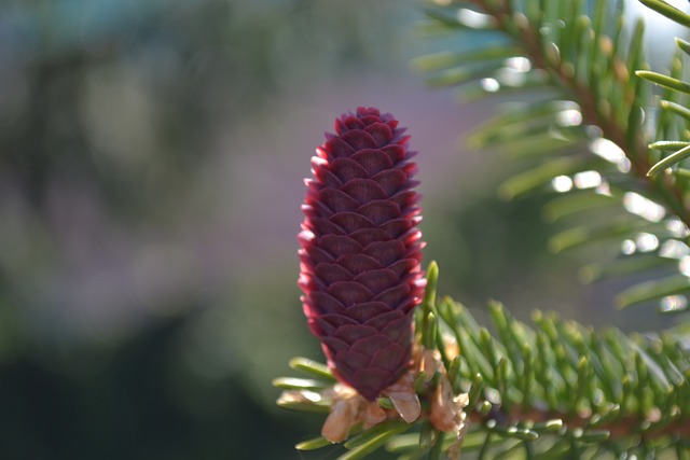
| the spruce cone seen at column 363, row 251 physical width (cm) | 1.9 |
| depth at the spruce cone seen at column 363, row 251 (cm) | 17.9 |
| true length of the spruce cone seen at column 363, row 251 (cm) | 4.4 |
